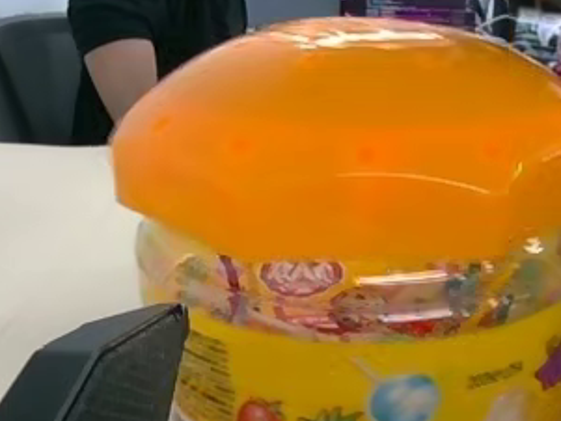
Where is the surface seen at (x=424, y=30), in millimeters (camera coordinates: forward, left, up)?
(196, -37, 47)

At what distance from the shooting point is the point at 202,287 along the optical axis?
0.562ft

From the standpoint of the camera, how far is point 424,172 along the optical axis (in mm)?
150

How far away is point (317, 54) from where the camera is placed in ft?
0.587

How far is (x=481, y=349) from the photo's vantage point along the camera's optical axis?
163 millimetres

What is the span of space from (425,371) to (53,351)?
0.335 feet

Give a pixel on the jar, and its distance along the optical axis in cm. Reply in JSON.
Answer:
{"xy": [369, 360], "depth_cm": 16.1}

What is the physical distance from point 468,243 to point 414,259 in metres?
0.012

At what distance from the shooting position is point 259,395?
17.0 centimetres

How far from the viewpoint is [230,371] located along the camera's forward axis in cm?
17.2

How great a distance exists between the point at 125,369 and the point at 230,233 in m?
0.082

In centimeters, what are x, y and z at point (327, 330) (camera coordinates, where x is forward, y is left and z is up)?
(16.0, -1.0, -2.6)

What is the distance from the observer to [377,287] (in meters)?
0.158

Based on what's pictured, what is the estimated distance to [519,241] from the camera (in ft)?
0.515

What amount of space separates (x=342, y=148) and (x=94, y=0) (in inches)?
40.89
